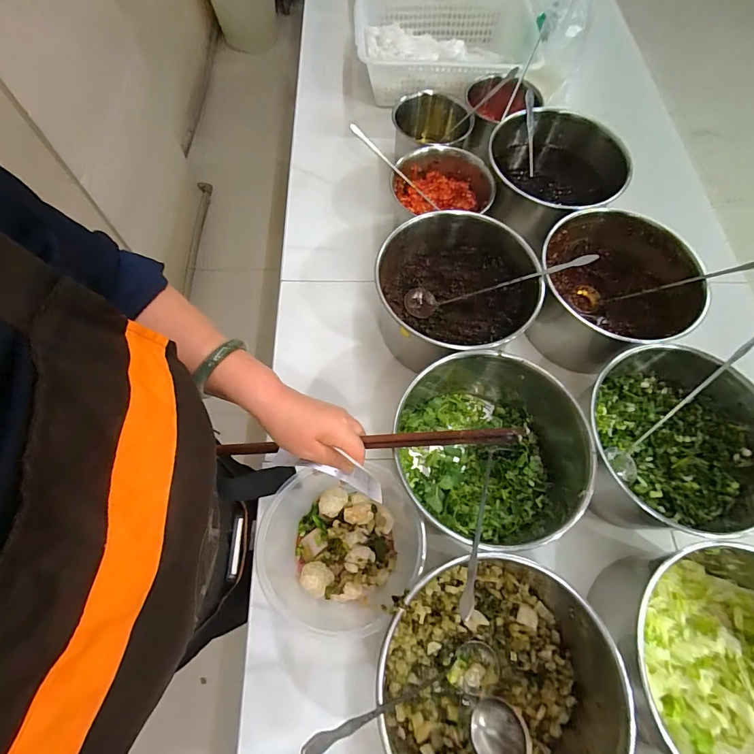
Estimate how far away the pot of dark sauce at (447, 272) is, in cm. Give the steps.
Opposite edges: (376, 291), (544, 291)
Real size ~ 23.9 cm
Apparent size = 544 - 376 = 168 px
Focal length ~ 400 px
Depth = focal length * real size / apparent size = 400 * 23.9 / 168 = 56.9 cm
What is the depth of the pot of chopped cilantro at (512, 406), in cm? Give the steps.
Opposite edges: (393, 454), (595, 454)
Real size ~ 24.3 cm
Apparent size = 595 - 393 = 202 px
Depth = focal length * real size / apparent size = 400 * 24.3 / 202 = 48.1 cm
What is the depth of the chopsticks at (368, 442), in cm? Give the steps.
Opposite edges: (217, 448), (520, 435)
Real size ~ 33.2 cm
Apparent size = sqrt((520 - 217)**2 + (448 - 435)**2) = 303 px
Depth = focal length * real size / apparent size = 400 * 33.2 / 303 = 43.8 cm
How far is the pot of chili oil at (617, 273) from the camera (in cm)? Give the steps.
Opposite edges: (545, 291), (710, 291)
Real size ~ 23.3 cm
Apparent size = 710 - 545 = 165 px
Depth = focal length * real size / apparent size = 400 * 23.3 / 165 = 56.5 cm
